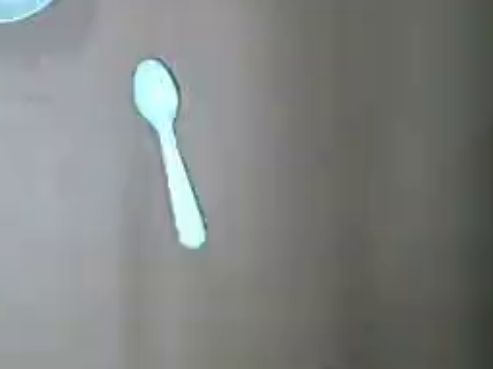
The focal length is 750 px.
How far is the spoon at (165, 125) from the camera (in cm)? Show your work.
Real size ≈ 15.8 cm
Edges: (144, 60), (204, 242)
Size in pixels = √((204 - 144)² + (242 - 60)²) = 192 px
Distance from the camera = focal length × real size / size in pixels = 750 × 15.8 / 192 = 61.7 cm
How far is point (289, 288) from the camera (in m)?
0.634
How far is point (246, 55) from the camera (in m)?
0.592
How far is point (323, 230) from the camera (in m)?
0.622
